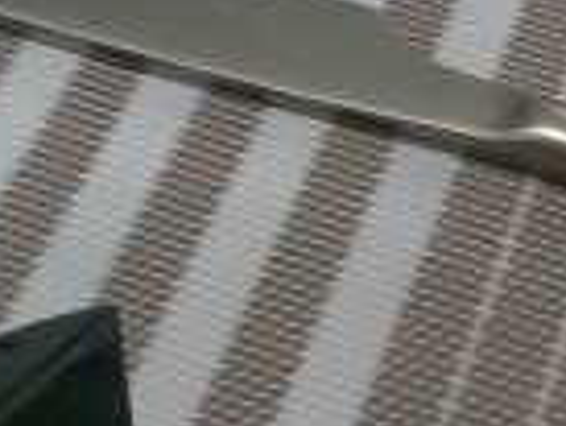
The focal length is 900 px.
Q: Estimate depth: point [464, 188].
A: Estimated at 5.6 in.
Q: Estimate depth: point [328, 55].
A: Estimated at 6.1 in.
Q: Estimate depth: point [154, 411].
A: Estimated at 5.4 in.
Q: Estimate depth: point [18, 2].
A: Estimated at 6.7 in.
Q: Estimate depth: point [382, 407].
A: Estimated at 5.1 in.
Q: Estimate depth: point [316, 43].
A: Estimated at 6.1 in.
